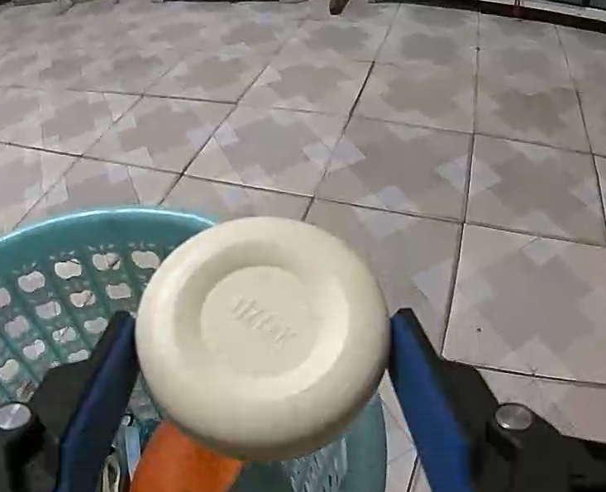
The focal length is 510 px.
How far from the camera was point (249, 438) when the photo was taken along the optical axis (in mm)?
105

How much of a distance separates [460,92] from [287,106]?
0.464 m

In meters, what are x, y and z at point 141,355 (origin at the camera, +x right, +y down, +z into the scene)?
(-0.036, 0.026, 0.111)

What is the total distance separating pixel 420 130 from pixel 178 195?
22.68 inches

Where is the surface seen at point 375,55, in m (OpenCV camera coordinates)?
(0.226, -0.564, 1.442)

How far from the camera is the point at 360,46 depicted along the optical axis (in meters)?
1.490

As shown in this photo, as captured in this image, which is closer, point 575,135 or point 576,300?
point 576,300

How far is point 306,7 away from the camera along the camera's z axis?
5.757ft

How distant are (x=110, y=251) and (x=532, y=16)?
1842mm

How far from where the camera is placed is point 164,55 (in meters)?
1.550

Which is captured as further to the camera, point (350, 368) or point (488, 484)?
point (350, 368)

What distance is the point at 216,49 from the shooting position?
5.091ft

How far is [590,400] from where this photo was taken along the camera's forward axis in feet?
2.197

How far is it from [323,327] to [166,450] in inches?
9.09

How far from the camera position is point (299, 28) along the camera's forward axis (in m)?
1.616

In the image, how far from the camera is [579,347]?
735mm

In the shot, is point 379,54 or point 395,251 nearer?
point 395,251

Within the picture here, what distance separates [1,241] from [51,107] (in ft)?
4.463

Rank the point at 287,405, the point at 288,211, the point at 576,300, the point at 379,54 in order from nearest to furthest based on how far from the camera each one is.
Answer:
the point at 287,405
the point at 576,300
the point at 288,211
the point at 379,54

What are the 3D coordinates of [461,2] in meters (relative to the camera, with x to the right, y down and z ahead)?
(0.627, -0.906, 1.721)

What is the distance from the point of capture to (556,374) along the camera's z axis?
70.9 centimetres

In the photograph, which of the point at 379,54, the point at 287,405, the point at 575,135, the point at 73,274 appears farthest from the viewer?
the point at 379,54

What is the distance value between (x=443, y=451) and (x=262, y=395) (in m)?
0.041
